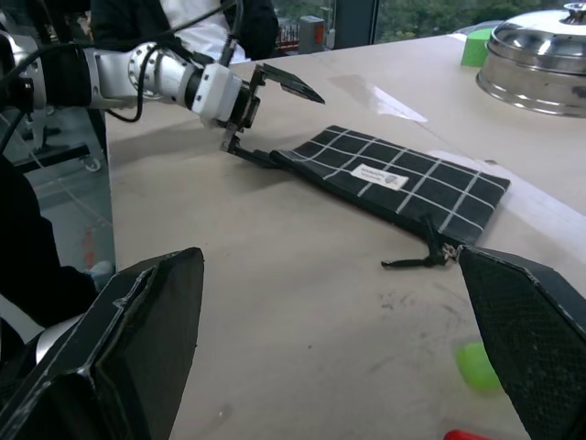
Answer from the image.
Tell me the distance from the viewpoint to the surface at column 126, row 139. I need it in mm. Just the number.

447

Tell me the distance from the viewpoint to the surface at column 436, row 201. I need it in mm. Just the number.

327

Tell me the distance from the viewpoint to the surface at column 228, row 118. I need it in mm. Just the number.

359

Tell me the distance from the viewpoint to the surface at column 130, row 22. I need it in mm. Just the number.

846

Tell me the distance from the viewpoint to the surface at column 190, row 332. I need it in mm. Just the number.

87

